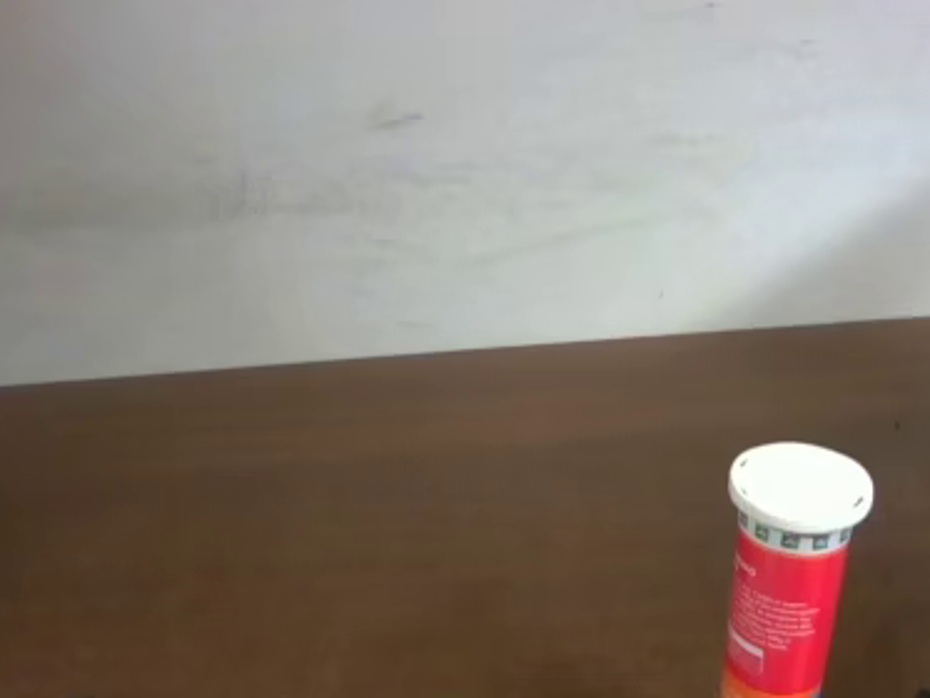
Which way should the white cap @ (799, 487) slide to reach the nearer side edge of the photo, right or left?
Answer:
right
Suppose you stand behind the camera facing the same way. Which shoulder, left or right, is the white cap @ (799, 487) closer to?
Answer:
right
